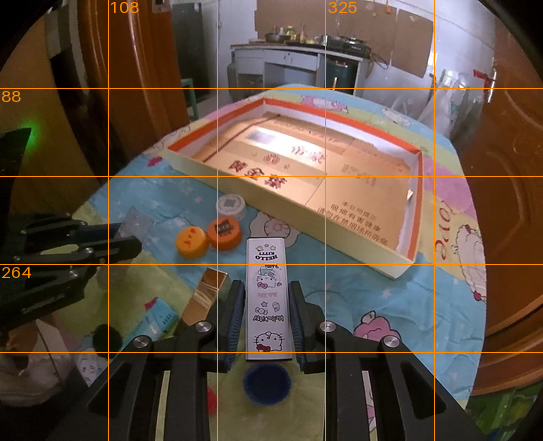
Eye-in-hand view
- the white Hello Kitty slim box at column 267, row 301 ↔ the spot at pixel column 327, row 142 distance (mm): 263
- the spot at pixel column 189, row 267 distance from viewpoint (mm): 173
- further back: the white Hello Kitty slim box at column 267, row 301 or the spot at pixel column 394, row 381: white Hello Kitty slim box at column 267, row 301
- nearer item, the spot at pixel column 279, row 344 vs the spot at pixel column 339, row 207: spot at pixel column 279, row 344
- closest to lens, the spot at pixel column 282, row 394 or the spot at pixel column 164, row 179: spot at pixel column 282, row 394
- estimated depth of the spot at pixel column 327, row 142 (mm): 288
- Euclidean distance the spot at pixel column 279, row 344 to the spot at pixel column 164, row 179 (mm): 239
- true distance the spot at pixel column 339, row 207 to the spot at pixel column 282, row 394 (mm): 178
